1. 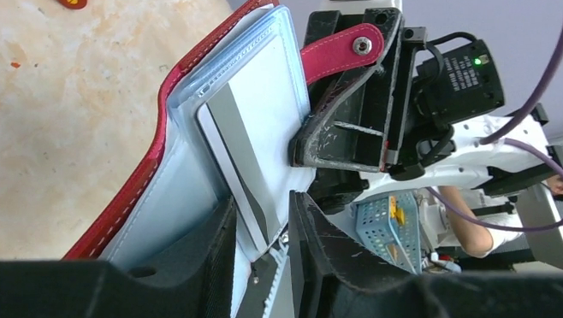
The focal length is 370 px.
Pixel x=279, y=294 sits 524 millimetres from the camera.
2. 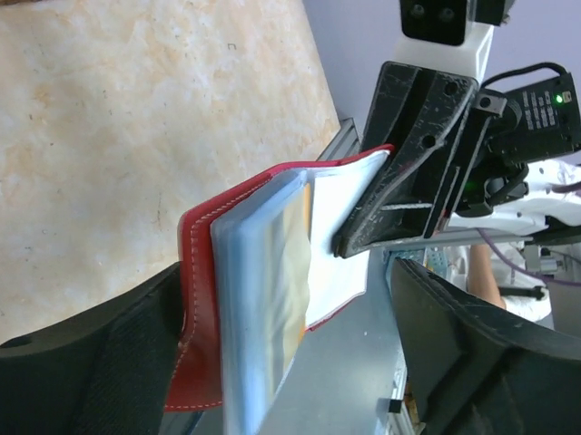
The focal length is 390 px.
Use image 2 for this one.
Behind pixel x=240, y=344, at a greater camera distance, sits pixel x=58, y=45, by 142 millimetres.
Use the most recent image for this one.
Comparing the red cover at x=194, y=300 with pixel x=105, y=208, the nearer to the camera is the red cover at x=194, y=300.
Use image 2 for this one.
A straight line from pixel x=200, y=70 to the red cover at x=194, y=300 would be 331 millimetres long.
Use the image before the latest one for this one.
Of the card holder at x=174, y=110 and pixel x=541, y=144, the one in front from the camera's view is the card holder at x=174, y=110.
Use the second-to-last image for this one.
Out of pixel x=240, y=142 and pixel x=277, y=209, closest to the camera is pixel x=240, y=142.
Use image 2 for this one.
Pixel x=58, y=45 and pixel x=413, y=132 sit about 244 millimetres from each other.
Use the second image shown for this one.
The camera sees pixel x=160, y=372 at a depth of 115 millimetres.
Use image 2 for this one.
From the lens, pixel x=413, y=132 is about 221 millimetres away.
